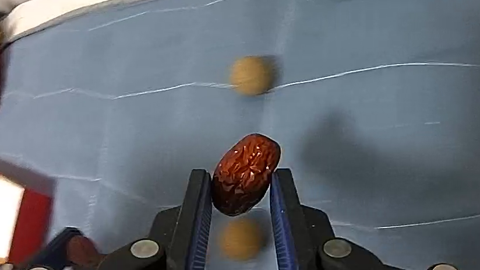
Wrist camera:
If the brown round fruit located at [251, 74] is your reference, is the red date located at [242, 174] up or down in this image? Down
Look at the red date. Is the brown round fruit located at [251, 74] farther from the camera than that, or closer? Farther
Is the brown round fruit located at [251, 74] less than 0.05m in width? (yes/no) Yes
